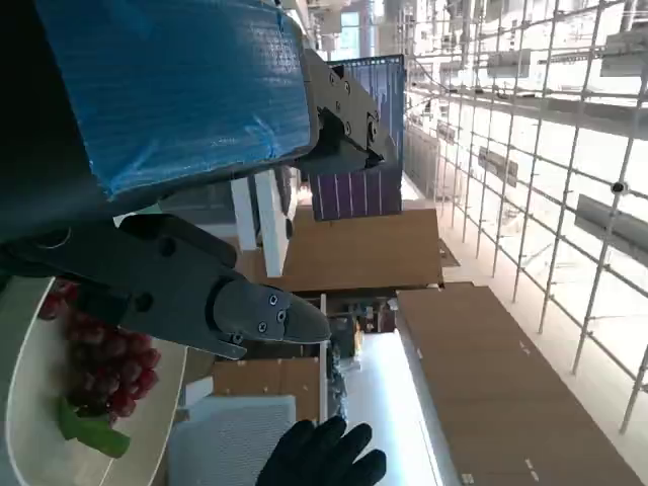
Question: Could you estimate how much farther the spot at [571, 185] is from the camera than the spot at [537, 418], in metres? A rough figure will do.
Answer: 1.1 meters

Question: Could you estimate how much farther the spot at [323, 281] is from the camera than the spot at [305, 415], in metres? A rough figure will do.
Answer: 1.6 meters

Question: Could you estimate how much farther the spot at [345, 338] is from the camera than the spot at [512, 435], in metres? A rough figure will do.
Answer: 1.2 meters

